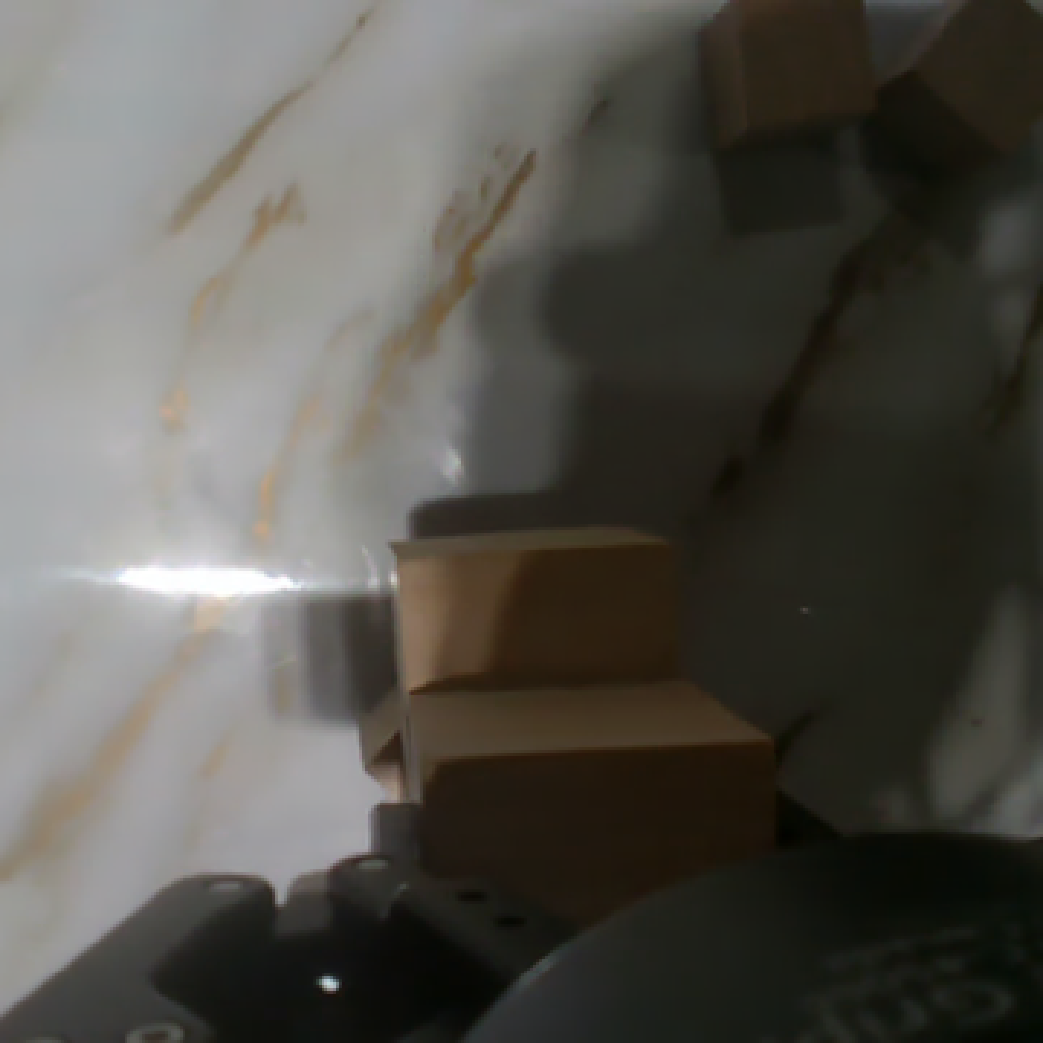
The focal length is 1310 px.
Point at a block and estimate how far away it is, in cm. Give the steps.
Location: (786, 53)
Edge pixels: (704, 77), (870, 56)
Span in pixels = √((870 - 704)² + (77 - 56)²) = 167 px
True span ≈ 3.8 cm
Distance = focal length × true span / span in pixels = 1310 × 3.8 / 167 = 29.8 cm
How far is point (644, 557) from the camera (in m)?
0.23
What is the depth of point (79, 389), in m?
0.33
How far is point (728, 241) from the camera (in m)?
0.33
